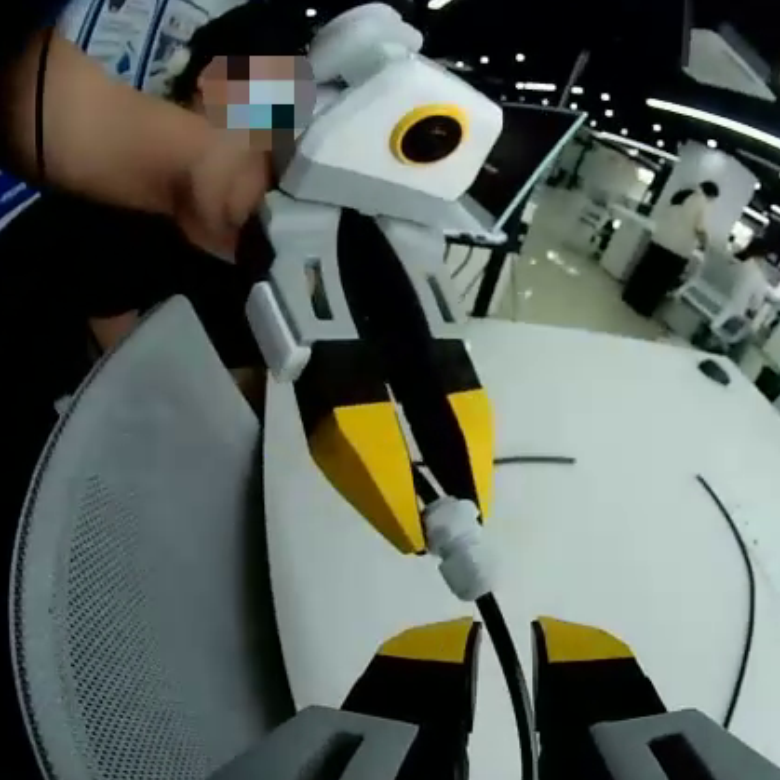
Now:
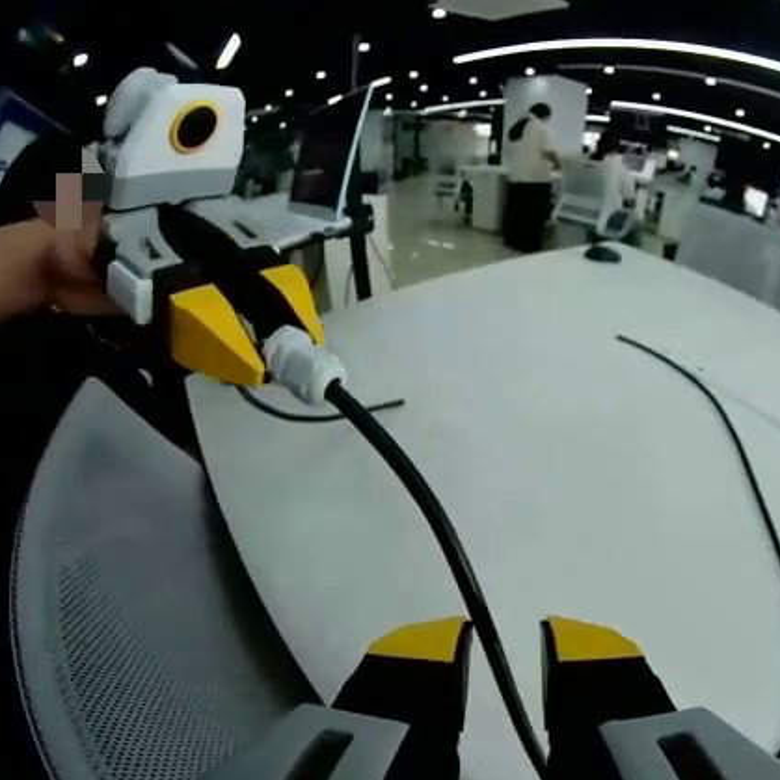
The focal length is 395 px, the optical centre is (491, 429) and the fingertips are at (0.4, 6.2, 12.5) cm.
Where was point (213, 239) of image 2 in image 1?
[401, 305]
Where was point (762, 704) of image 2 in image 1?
out of view
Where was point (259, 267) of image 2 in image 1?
[448, 386]
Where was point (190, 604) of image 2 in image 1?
[204, 582]
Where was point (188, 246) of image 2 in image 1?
[367, 305]
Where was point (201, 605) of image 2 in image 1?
[214, 586]
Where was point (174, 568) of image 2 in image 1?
[199, 538]
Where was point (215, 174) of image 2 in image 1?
[427, 200]
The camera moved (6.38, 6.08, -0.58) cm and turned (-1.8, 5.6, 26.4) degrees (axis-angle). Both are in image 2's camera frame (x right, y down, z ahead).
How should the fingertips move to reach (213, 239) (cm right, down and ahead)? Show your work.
Same point in image 1: (401, 305)
Lens distortion: too large to triangulate
Estimated depth ≈ 13.2 cm
Right of the camera ≈ -12.8 cm
Down from the camera ≈ -8.8 cm
From the fingertips = (right, down, depth) − fingertips = (-12.8, -8.8, 13.2) − (0.4, 6.2, 12.5) = (-13.2, -15.0, 0.7) cm
Between the fingers? no
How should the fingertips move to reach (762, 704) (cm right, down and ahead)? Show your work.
Same point in image 1: out of view, so can't triangulate
Estimated depth ≈ 18.5 cm
Right of the camera ≈ 20.1 cm
Down from the camera ≈ 20.4 cm
From the fingertips = (right, down, depth) − fingertips = (20.1, 20.4, 18.5) − (0.4, 6.2, 12.5) = (19.7, 14.2, 6.0) cm
Between the fingers? no
